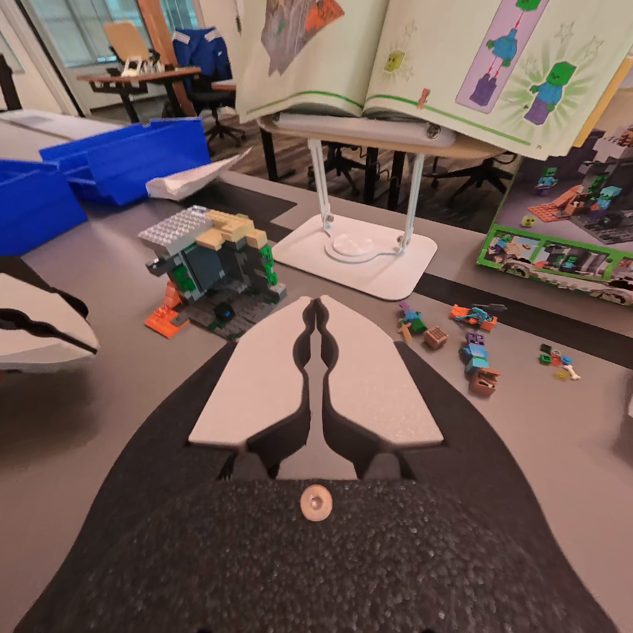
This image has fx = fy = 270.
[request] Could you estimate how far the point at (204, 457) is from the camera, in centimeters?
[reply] 6.1
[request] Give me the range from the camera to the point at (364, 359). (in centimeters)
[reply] 8.8
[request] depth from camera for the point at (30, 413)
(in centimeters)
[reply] 25.6
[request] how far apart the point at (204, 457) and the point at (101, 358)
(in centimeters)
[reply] 32.0
